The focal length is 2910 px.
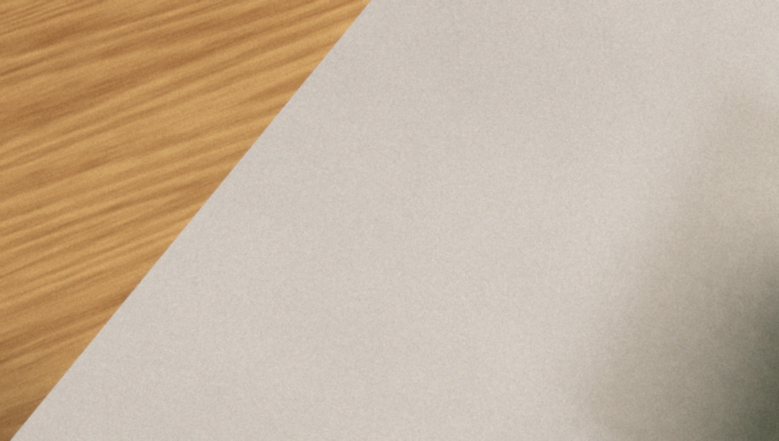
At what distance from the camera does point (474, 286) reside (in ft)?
1.549

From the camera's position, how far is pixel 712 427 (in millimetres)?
469

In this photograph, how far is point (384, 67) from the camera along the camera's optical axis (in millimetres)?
490

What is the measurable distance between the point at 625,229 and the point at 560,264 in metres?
0.014

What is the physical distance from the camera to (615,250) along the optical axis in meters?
0.482

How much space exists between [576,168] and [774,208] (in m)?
0.035

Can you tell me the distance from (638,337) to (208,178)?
65.2 cm

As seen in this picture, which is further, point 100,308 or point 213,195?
point 100,308

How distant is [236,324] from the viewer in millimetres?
458

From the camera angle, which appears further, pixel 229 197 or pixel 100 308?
pixel 100 308

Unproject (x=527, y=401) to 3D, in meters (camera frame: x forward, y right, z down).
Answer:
(0.464, 0.022, 0.029)

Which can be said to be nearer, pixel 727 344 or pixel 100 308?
pixel 727 344

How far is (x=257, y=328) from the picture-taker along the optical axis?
1.505 feet

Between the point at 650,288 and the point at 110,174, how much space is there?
2.115 feet

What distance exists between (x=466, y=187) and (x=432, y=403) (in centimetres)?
4.1

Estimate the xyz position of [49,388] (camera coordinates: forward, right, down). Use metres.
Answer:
(1.055, -0.123, 0.061)

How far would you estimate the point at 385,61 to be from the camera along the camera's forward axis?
0.491 meters

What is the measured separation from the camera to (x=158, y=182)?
3.641 feet

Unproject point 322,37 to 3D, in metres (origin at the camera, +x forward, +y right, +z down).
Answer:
(1.162, -0.027, -0.073)

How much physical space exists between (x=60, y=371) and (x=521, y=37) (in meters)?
0.584

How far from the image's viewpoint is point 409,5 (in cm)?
49.8
